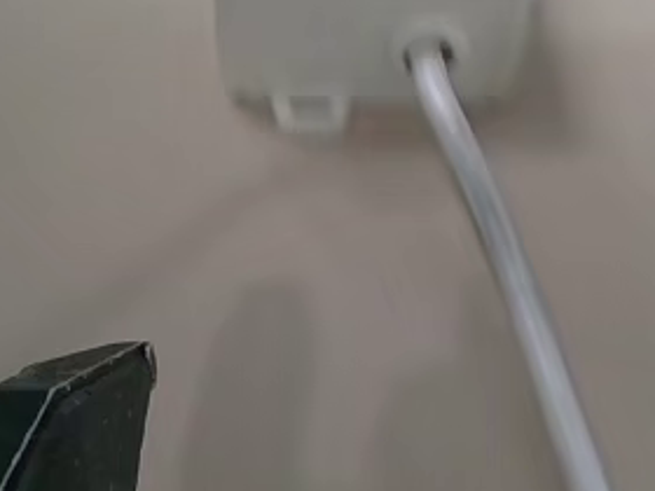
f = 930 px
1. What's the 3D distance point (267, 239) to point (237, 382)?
3.0 centimetres.
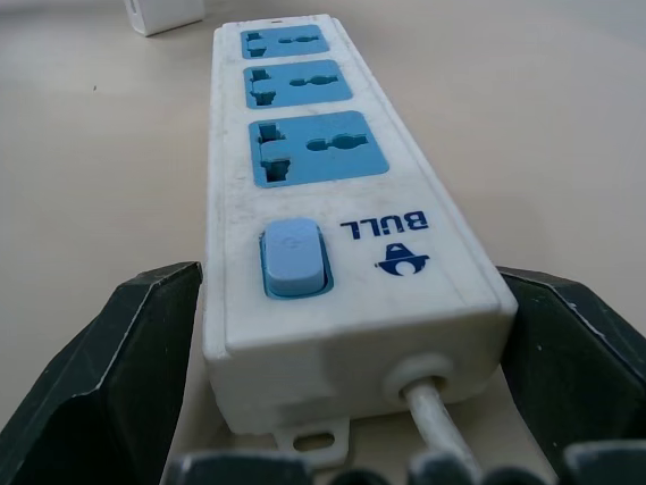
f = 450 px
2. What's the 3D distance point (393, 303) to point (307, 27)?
13.3 centimetres.
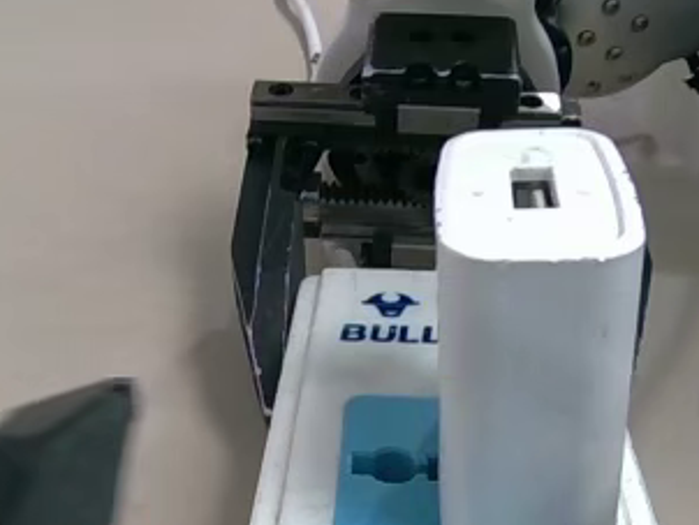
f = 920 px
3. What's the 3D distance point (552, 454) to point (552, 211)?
2.8 centimetres.
